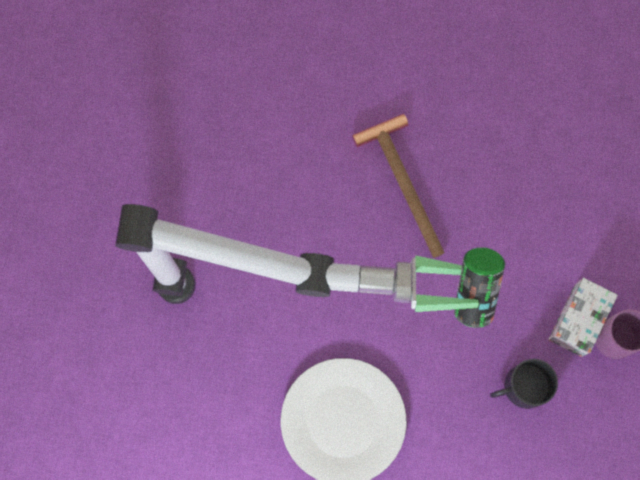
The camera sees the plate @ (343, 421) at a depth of 2.04 m.
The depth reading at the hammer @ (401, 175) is 2.12 m.
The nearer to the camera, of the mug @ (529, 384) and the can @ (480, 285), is the can.
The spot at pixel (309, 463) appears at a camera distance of 2.01 m.
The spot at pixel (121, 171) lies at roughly 2.15 m from the camera.
